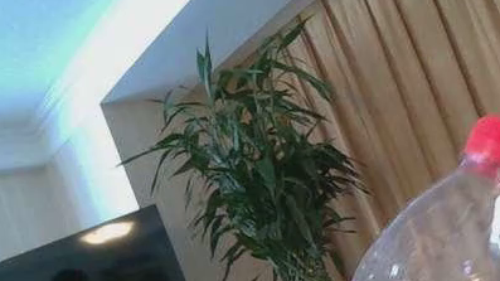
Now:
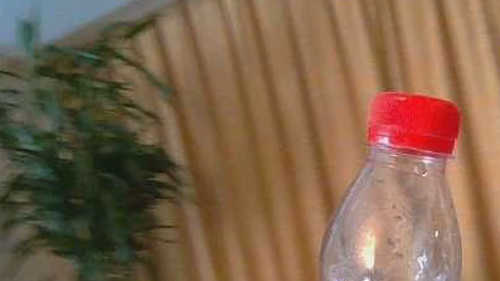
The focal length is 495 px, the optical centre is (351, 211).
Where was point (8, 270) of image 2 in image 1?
[218, 275]
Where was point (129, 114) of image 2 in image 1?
[295, 117]
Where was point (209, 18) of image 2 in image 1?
[349, 7]
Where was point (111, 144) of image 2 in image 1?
[285, 149]
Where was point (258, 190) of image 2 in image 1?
[425, 168]
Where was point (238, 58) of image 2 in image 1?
[384, 40]
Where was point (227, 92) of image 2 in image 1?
[378, 76]
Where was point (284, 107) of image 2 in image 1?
[438, 79]
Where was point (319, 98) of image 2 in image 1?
[474, 62]
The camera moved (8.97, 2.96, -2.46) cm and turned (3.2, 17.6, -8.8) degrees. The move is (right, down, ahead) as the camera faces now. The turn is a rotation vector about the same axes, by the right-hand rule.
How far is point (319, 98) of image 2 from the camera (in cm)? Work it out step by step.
Match in image 1: (474, 62)
Lens distortion: small
With the camera's turn undone = (474, 62) rotated by (-3.2, -17.6, 8.8) degrees = (338, 104)
Disparity in x = 338 - 319 = 19 px
Pixels from centre = 338 - 351 = -13 px
Depth = (focal length * move right - pixels from centre * move ahead) / disparity = (495 * 8.97 - (-13) * (-2.46)) / 19 = (4440.15 - 31.98) / 19 = 4408.17 / 19 = 232.0 cm
